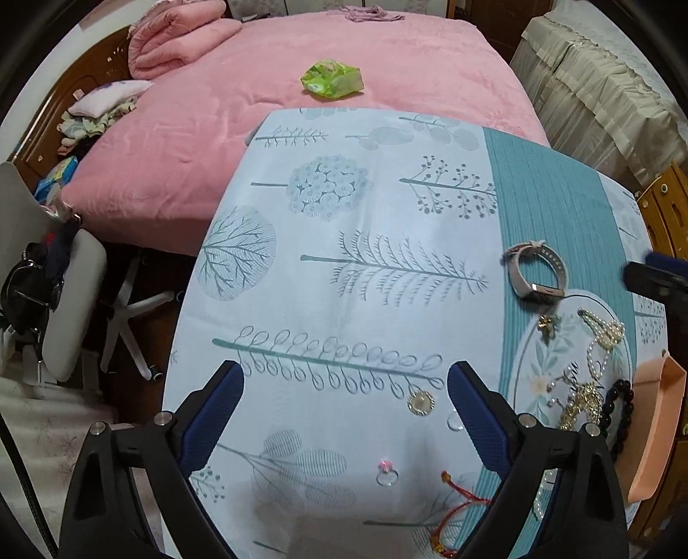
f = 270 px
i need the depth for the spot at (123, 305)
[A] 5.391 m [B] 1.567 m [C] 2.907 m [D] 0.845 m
D
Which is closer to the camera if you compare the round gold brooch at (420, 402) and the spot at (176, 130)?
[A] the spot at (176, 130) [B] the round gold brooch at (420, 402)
B
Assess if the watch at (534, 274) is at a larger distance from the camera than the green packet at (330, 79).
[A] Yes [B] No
B
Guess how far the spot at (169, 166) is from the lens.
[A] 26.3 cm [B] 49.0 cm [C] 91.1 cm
B
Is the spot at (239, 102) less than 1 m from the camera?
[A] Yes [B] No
A
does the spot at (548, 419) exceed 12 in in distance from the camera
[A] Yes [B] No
B
